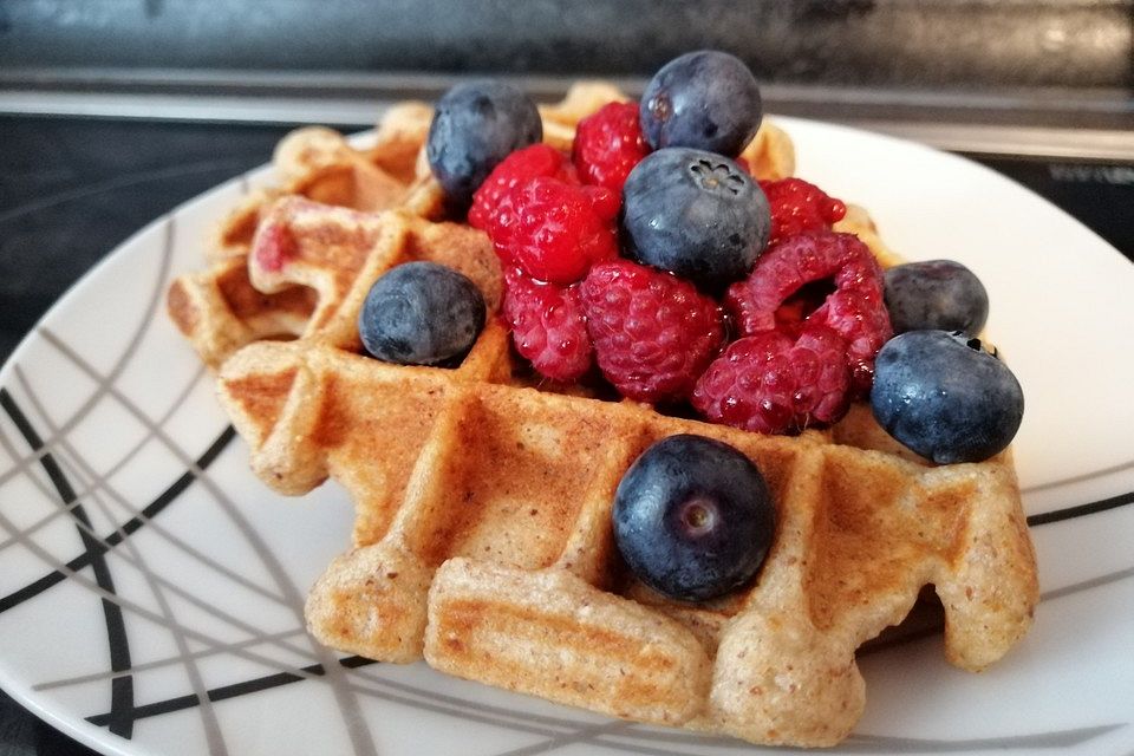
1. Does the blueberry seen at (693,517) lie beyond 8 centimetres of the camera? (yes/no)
yes
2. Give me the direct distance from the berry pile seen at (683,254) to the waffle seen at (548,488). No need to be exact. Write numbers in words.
three centimetres
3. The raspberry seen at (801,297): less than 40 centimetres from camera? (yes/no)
yes
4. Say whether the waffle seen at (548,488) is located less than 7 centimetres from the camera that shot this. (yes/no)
no
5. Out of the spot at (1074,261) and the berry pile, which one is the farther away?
the spot at (1074,261)
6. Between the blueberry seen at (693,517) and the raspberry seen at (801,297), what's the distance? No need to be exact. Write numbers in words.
four centimetres
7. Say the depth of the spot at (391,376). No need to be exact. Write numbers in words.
eighteen centimetres
